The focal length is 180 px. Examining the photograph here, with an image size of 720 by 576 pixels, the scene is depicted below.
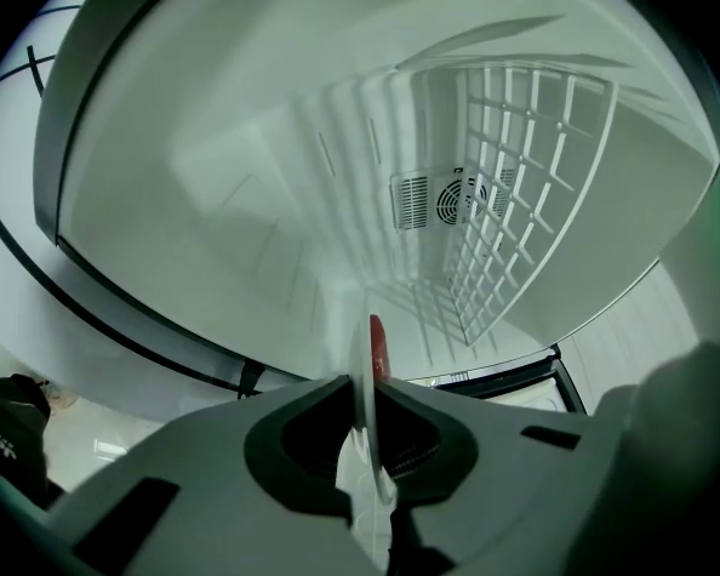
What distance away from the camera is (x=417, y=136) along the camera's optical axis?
17.0 centimetres

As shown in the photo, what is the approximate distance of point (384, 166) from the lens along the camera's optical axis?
0.202m

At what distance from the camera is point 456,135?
6.52 inches

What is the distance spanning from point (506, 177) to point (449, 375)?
32.6 cm

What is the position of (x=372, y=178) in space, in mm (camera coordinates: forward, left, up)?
(214, -17, 140)

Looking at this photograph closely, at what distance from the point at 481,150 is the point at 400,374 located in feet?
1.093

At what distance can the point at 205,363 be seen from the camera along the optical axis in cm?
14.0

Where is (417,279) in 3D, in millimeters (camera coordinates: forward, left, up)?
(385, -123, 18)

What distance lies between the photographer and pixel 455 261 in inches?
12.18

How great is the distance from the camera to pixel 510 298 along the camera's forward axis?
0.530ft

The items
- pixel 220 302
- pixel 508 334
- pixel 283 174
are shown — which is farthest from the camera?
pixel 508 334

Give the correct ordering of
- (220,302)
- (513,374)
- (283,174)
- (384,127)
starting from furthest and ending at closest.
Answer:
(513,374) → (283,174) → (384,127) → (220,302)

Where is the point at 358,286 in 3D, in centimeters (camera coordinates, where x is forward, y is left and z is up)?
(40.4, 0.4, 0.3)

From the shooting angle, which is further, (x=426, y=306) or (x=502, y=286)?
(x=426, y=306)

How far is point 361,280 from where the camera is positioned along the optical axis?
0.389 meters

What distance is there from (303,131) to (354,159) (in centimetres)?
6.6

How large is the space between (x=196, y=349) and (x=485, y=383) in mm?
388

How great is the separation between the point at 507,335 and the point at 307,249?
0.389 metres

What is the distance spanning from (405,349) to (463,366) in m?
0.106

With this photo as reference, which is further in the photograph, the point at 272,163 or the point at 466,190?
the point at 466,190

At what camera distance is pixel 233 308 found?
0.133 meters

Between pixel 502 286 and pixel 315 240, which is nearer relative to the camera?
pixel 502 286

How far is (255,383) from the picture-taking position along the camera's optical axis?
0.589ft
